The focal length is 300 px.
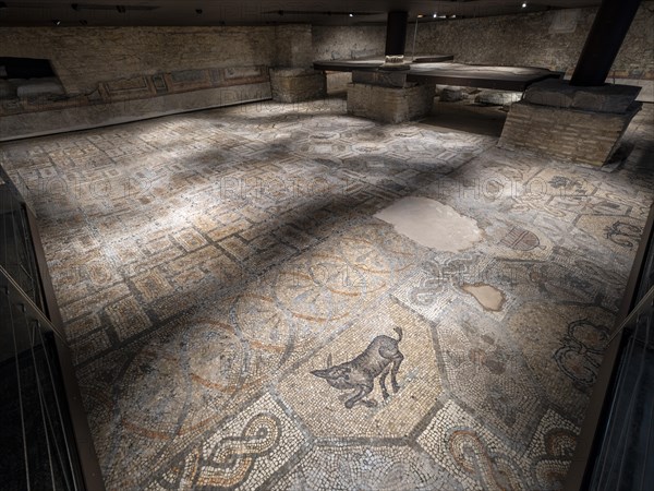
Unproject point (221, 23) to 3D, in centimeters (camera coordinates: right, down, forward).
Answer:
(-282, -595, 803)

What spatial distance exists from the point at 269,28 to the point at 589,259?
33.8 ft

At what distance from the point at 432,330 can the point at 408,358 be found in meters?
0.33

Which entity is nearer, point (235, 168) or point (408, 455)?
point (408, 455)

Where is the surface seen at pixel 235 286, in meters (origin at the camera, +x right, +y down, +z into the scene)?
(-0.80, 0.36, 2.63)

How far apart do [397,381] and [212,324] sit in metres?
1.41

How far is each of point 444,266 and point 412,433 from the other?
5.06 feet

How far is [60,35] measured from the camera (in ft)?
21.2

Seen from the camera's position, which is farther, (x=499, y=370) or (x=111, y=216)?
(x=111, y=216)

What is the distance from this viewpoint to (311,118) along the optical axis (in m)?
7.76

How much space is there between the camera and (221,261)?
293 cm

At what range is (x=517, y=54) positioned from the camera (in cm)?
1094

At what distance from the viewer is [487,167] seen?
4.79 m

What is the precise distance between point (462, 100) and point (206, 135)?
7676 millimetres

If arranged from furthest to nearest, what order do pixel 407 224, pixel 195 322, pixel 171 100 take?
pixel 171 100
pixel 407 224
pixel 195 322

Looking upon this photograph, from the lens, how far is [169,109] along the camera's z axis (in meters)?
8.45

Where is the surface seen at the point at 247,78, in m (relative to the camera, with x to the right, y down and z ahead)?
(-2.50, -5.30, 9.48)

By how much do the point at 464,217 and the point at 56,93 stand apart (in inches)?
356

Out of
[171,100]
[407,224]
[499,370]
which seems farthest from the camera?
[171,100]

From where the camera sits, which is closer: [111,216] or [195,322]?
[195,322]

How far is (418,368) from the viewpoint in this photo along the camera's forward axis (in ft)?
6.42

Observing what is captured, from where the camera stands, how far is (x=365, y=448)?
159 cm

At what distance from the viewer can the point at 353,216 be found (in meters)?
3.57
